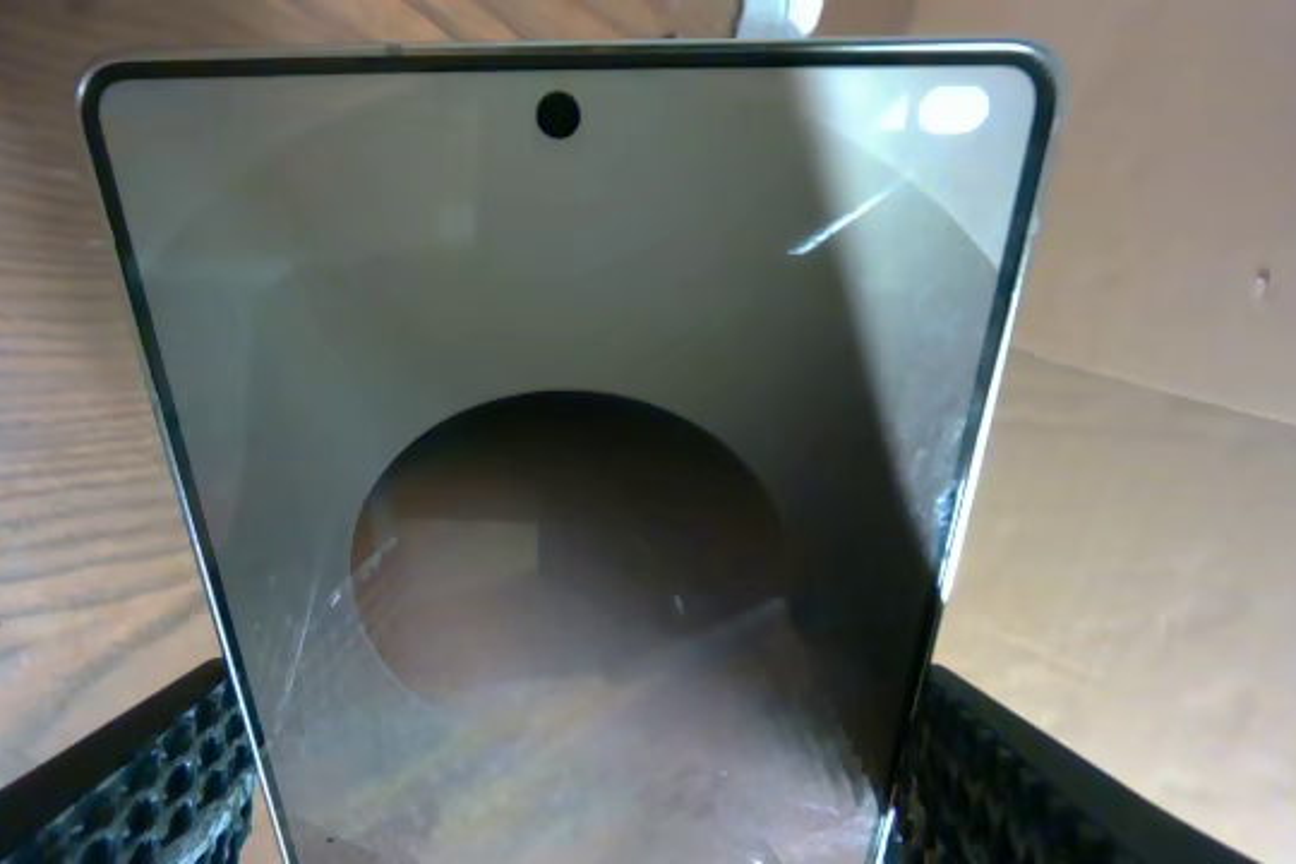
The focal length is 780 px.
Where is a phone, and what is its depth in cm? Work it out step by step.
Location: (570, 296)
Edge pixels: (169, 456), (980, 449)
Size in the image = √((980 − 169)² + (456 − 449)²) = 811 px
Actual size ≈ 7.9 cm
Distance from the camera = focal length × actual size / size in the image = 780 × 7.9 / 811 = 7.6 cm
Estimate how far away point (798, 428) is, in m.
0.075
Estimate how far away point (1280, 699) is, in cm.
71.3
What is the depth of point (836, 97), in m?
0.063
